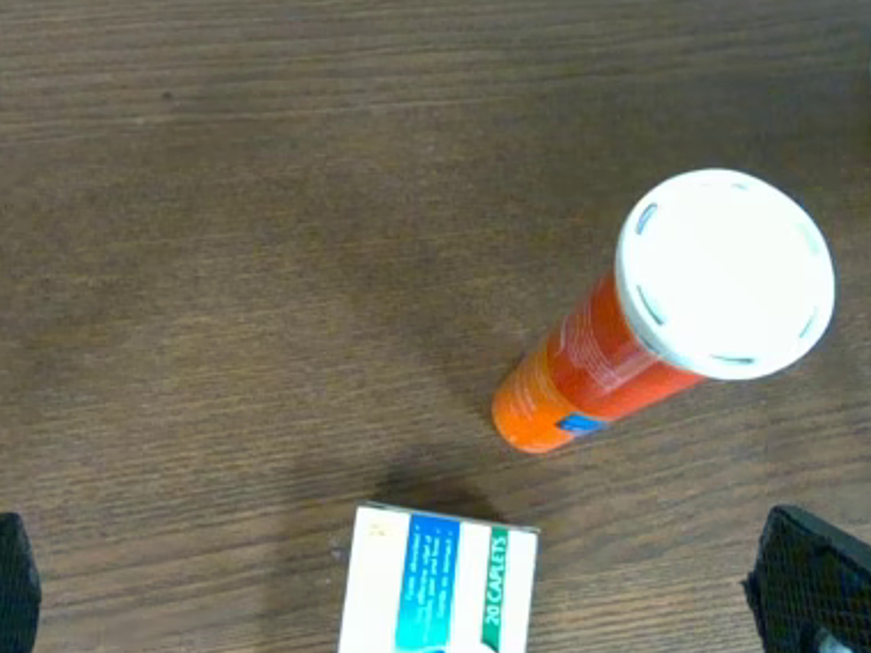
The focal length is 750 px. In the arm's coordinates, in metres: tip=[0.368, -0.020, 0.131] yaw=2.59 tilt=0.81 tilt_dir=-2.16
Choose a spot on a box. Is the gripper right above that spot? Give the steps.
Box: pixel (442, 598)
Where the gripper would land: (383, 560)
Offset right in the image ~ 0.017 m
Offset up in the image ~ -0.010 m
Image right, in the arm's axes = (cos(yaw), sin(yaw)) = (cos(2.59), sin(2.59)) = (-0.852, 0.524)
Image up, in the arm's axes = (-sin(yaw), cos(yaw)) = (-0.524, -0.852)
Move = offset right * image right + offset up * image up = 0.017 * (-0.852, 0.524) + (-0.010) * (-0.524, -0.852) = (-0.009, 0.017) m
Target = tip + move = (0.368, -0.020) + (-0.009, 0.017) = (0.359, -0.003) m
Distance to move = sqrt((-0.009)**2 + 0.017**2) = 0.019 m
Lined up (within 0.02 m)? 0.019 < 0.02, so yes
